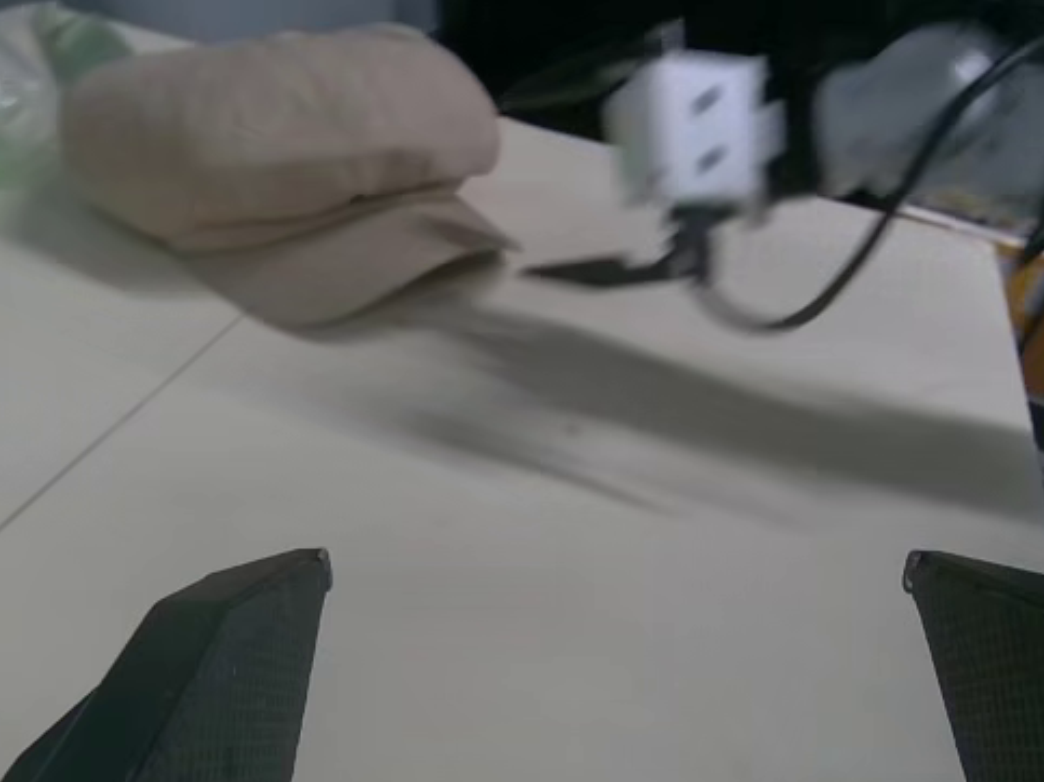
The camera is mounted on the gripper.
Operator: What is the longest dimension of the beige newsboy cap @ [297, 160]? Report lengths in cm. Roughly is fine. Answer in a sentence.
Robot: From one end to the other, the beige newsboy cap @ [297, 160] is roughly 22 cm.
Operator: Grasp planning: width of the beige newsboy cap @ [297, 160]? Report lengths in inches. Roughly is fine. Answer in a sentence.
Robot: The estimated width of the beige newsboy cap @ [297, 160] is 6 in.
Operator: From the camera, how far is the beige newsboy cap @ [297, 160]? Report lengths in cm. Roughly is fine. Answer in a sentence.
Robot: The beige newsboy cap @ [297, 160] is at a depth of 40 cm.
